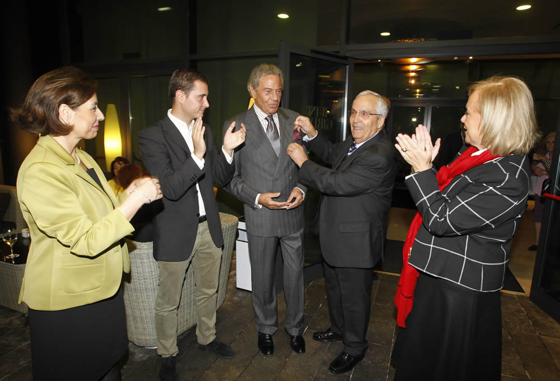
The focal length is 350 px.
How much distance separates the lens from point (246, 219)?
2.63 m

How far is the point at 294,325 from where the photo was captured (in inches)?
105

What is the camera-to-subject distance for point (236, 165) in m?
2.58

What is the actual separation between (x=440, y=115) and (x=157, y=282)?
8761 millimetres

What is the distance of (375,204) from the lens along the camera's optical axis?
90.6 inches

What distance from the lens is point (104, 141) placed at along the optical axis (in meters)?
5.82

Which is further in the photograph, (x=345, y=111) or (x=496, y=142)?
(x=345, y=111)

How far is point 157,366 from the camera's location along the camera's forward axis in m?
2.46

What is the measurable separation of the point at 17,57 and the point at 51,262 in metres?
5.30

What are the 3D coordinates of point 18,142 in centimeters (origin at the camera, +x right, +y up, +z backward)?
(-406, 74, -546)

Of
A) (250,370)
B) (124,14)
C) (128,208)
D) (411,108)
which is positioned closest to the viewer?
(128,208)

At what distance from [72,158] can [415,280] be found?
1769 mm

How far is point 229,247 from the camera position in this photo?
3.14 m

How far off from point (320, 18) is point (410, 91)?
610 cm

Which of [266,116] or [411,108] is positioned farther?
[411,108]

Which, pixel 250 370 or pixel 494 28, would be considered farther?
pixel 494 28

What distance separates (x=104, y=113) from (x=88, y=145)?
2.72 ft

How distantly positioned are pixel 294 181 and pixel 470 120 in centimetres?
131

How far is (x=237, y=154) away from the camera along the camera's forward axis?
2.56 m

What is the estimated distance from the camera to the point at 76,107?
1.49 m

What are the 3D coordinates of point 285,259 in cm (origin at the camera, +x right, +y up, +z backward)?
(4, -52, -263)

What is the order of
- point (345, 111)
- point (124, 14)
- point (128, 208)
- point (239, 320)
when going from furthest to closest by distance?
point (124, 14), point (345, 111), point (239, 320), point (128, 208)

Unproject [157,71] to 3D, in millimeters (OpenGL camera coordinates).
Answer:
(-1811, 1753, -5172)
